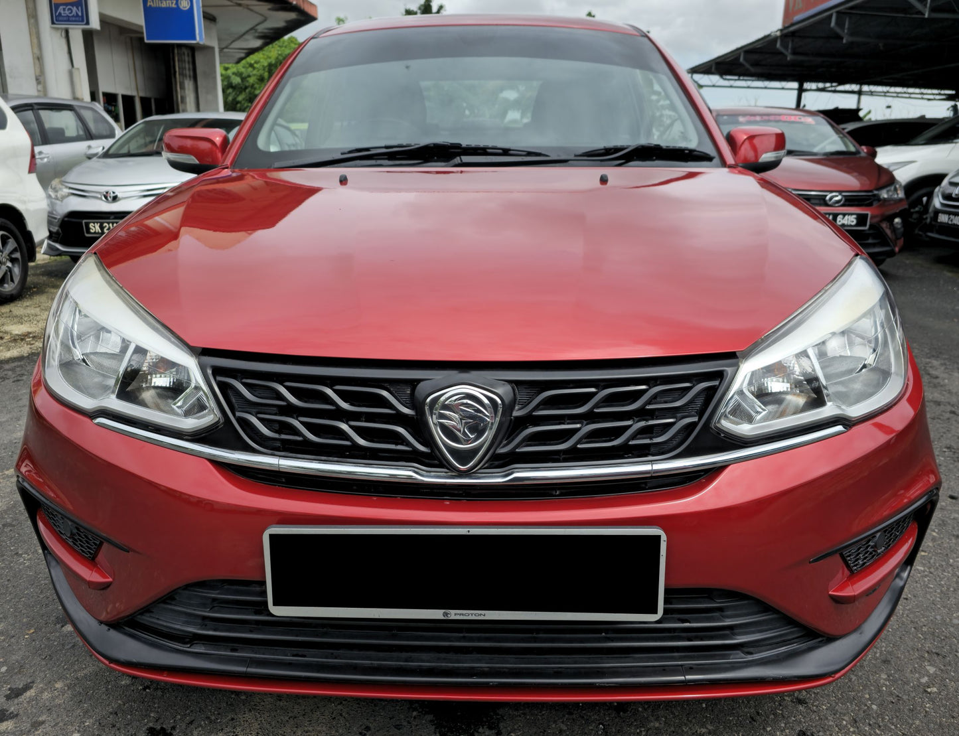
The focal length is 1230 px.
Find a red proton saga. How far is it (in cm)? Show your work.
Position in the image: (480, 391)
Opposite edges: (36, 385), (922, 405)
Apparent size = √((922 - 36)² + (405 - 385)²) = 886 px
Physical size ≈ 146.3 cm
Depth = focal length · physical size / apparent size = 1230 · 146.3 / 886 = 203.1 cm
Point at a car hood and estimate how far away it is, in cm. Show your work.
Position in the image: (476, 265)
Opposite edges: (107, 265), (849, 253)
Apparent size = √((849 - 107)² + (265 - 253)²) = 742 px
Physical size ≈ 133.0 cm
Depth = focal length · physical size / apparent size = 1230 · 133.0 / 742 = 220.5 cm
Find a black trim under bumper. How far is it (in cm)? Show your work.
Position in the image: (225, 665)
Opposite edges: (77, 632), (863, 652)
Apparent size = √((863 - 77)² + (652 - 632)²) = 786 px
Physical size ≈ 131.1 cm
Depth = focal length · physical size / apparent size = 1230 · 131.1 / 786 = 205.2 cm
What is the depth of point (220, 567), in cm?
199.5
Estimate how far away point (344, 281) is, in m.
2.130
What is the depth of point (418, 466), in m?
1.970
